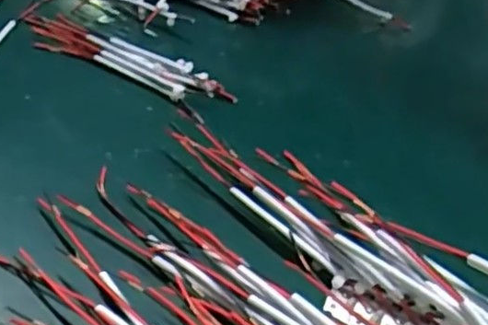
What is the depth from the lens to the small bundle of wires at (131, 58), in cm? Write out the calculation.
Opposite edges: (27, 23), (237, 101)
Actual size across the line of sight ≈ 15.7 cm
Size in pixels = sqrt((237 - 27)^2 + (101 - 23)^2) = 224 px
Focal length ≈ 650 px
Distance = focal length * actual size / size in pixels = 650 * 15.7 / 224 = 45.6 cm
